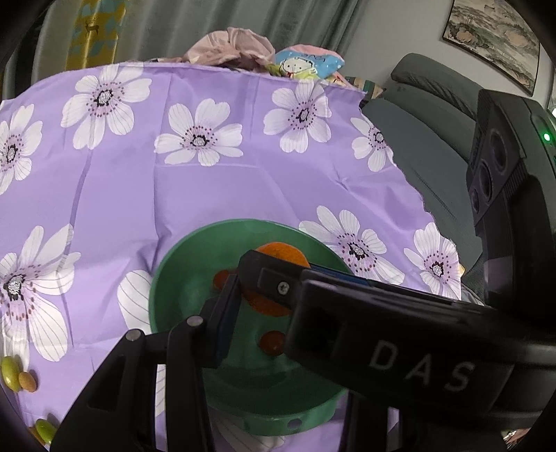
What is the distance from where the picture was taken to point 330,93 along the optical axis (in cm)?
55.8

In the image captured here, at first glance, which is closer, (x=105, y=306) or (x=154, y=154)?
(x=105, y=306)

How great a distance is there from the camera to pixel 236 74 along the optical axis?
43.5 cm

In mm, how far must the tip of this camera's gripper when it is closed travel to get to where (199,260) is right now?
122

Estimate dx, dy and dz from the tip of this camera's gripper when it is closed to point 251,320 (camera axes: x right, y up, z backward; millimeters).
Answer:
(-31, -70, -94)

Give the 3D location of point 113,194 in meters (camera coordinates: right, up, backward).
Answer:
(-0.285, 0.057, -0.282)

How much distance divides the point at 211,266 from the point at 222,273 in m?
0.015

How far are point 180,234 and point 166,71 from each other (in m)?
0.444

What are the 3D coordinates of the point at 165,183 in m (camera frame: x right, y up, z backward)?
(-0.203, 0.079, -0.339)

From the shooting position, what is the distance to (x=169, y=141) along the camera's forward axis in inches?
17.51

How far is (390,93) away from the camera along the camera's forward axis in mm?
719

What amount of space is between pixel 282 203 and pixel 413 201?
36.4 centimetres

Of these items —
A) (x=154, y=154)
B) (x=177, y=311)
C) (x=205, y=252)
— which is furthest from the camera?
(x=154, y=154)

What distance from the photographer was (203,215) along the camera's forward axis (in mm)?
321

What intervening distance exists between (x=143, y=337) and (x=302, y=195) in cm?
43.4

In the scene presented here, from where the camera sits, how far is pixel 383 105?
0.675 meters

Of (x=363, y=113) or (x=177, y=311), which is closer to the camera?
(x=177, y=311)

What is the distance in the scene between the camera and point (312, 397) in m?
0.124

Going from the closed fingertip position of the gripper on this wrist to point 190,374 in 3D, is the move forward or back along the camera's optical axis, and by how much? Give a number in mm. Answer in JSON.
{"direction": "back", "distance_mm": 81}

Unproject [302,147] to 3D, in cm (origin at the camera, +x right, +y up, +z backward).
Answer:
(7.4, 24.5, -62.3)

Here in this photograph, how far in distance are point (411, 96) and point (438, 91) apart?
0.425 feet

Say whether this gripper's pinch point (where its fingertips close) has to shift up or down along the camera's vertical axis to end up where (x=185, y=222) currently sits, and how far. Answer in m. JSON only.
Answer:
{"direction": "up", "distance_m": 0.043}

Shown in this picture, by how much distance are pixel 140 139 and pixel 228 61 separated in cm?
30.0

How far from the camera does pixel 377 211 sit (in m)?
0.553

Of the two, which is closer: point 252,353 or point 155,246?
point 252,353

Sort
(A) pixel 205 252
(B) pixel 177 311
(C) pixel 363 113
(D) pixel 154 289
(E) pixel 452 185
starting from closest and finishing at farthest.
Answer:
(D) pixel 154 289, (B) pixel 177 311, (A) pixel 205 252, (E) pixel 452 185, (C) pixel 363 113

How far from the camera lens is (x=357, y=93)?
23.88 inches
